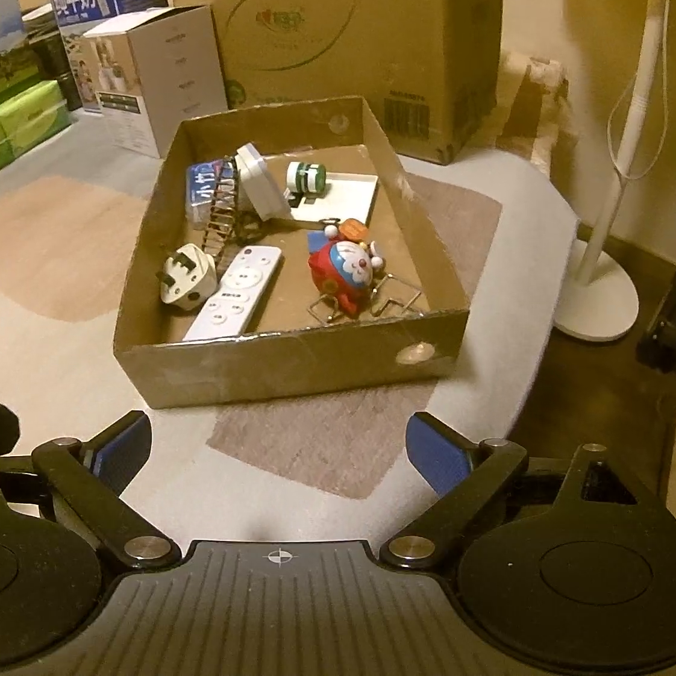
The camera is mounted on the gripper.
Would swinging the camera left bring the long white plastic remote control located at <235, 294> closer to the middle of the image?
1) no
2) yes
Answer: 2
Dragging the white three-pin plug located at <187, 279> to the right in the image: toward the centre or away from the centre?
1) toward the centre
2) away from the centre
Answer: 1
